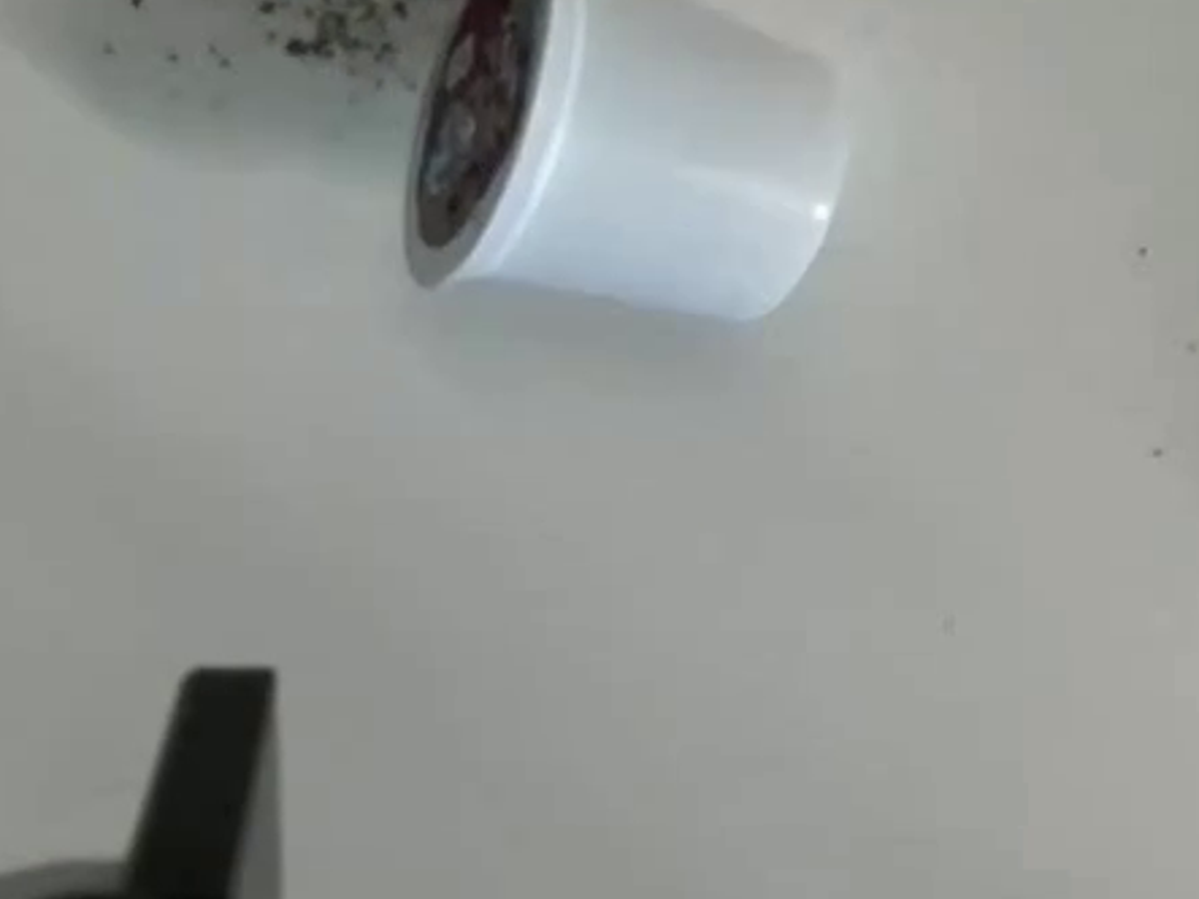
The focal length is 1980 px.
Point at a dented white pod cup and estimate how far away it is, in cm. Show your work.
Pixel: (626, 169)
Edge pixels: (429, 78), (825, 232)
Size in pixels = sqrt((825 - 429)^2 + (232 - 78)^2) = 425 px
True size: about 5.8 cm
Depth = focal length * true size / size in pixels = 1980 * 5.8 / 425 = 27.0 cm
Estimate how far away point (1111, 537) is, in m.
0.325
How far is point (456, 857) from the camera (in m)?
0.366
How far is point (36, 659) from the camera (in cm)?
34.2
